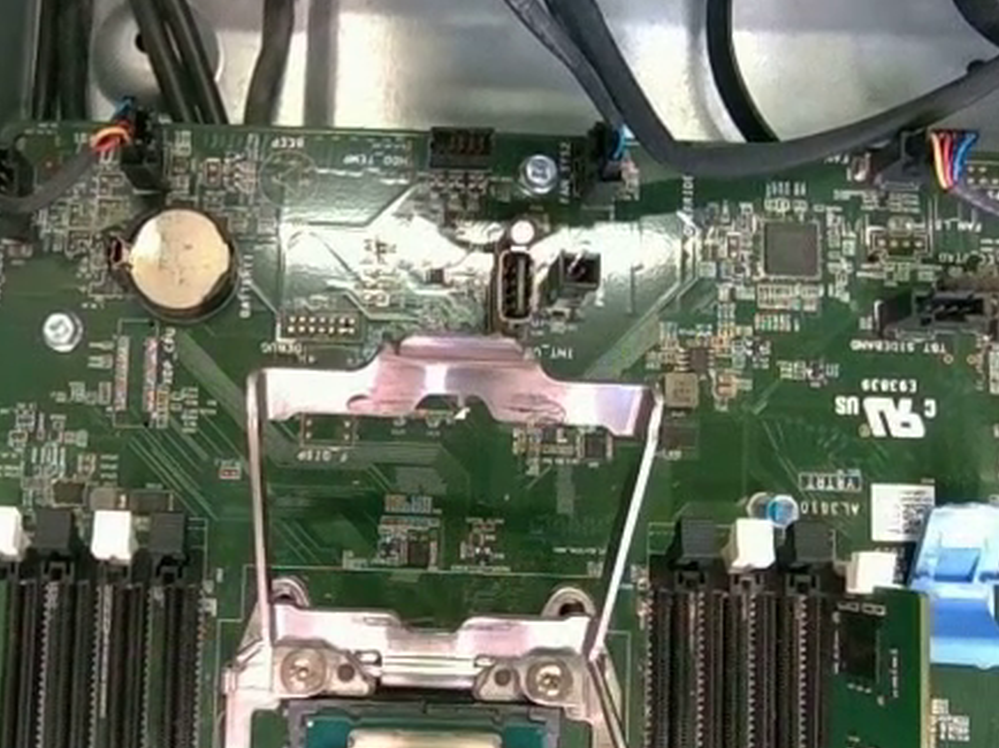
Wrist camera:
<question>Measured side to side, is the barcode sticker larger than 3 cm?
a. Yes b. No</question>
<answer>b. No</answer>
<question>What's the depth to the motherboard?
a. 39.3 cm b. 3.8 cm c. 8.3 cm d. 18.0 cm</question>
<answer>d. 18.0 cm</answer>
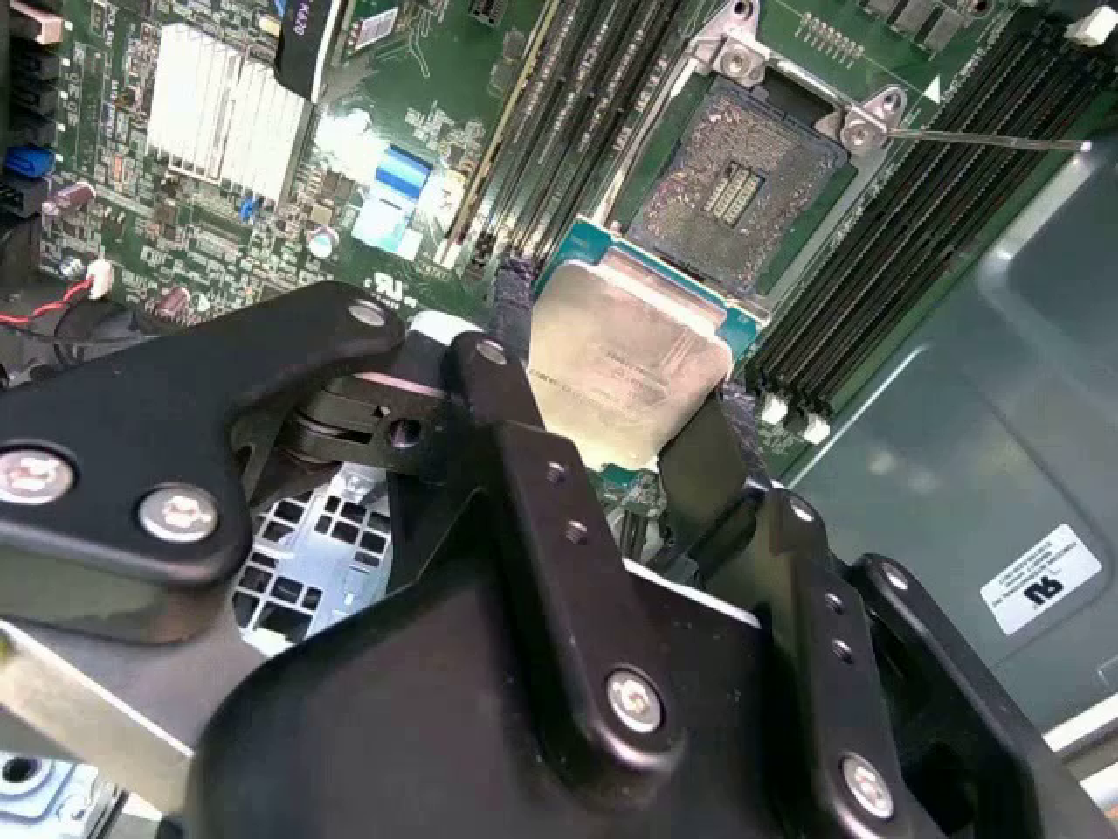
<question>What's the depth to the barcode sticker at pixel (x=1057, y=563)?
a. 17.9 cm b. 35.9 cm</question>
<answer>a. 17.9 cm</answer>
